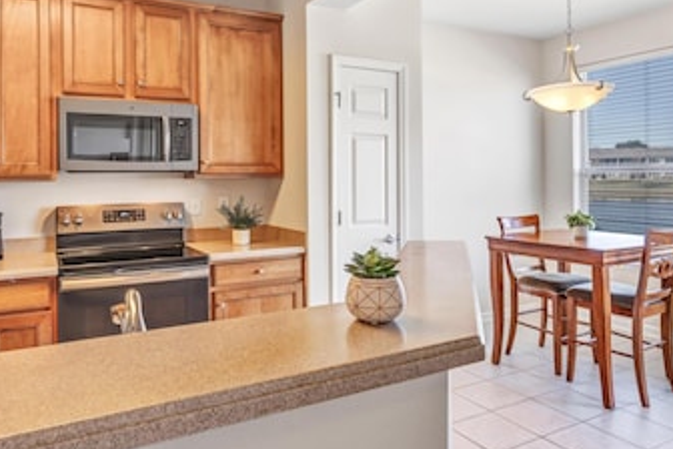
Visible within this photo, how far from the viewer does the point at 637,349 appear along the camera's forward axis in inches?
128

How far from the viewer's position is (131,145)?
297 cm

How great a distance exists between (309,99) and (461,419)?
200 centimetres

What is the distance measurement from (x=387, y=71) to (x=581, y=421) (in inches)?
90.6

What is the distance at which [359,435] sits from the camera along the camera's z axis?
0.98 meters

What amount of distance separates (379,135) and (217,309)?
4.84 feet

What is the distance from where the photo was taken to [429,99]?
181 inches

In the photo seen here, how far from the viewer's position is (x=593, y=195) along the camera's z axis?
5050mm

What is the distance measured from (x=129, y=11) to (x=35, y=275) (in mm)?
1533

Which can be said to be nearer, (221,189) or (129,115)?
(129,115)

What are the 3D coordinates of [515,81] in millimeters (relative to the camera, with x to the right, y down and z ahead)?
(1690, -1385, 5095)

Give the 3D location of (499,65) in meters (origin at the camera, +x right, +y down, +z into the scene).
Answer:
(1.51, -1.51, 4.99)

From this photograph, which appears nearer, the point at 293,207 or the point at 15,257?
the point at 15,257

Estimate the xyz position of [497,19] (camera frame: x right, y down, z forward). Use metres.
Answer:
(1.35, -1.76, 4.48)

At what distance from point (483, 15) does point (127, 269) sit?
3431 millimetres

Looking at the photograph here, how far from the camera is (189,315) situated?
2902mm

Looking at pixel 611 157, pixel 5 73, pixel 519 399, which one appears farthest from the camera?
pixel 611 157

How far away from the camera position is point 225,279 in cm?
302

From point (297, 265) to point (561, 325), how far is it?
1852 millimetres

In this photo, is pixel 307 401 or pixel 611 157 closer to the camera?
pixel 307 401

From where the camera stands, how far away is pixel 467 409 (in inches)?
125

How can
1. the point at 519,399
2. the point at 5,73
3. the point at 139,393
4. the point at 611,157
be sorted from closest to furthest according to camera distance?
the point at 139,393 → the point at 5,73 → the point at 519,399 → the point at 611,157

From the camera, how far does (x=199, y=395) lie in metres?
0.76
